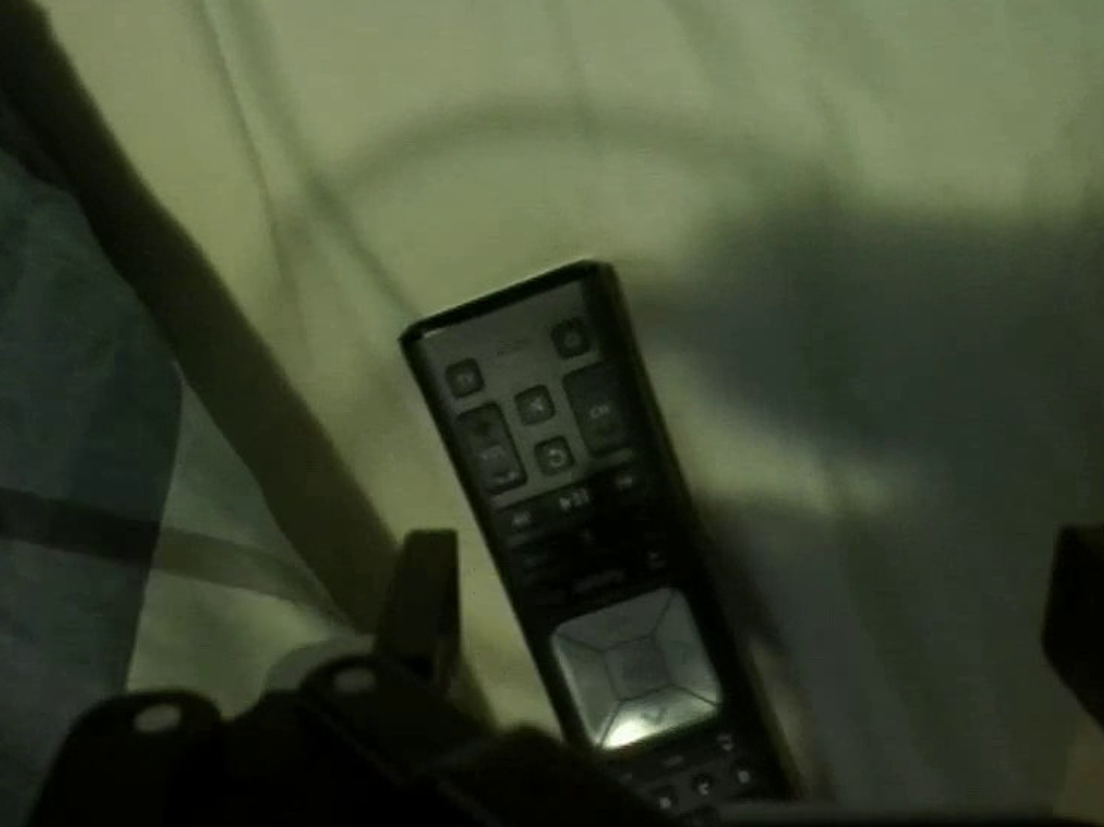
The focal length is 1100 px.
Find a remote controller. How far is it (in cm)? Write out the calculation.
Position in the image: (594, 534)
Opposite edges: (507, 593), (699, 524)
Size in the image = sqrt((699 - 507)^2 + (593 - 524)^2) = 204 px
Real size: about 4.8 cm
Distance from the camera = focal length * real size / size in the image = 1100 * 4.8 / 204 = 25.9 cm
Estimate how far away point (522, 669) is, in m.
0.277
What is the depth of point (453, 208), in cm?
26.9
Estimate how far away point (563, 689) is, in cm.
25.9
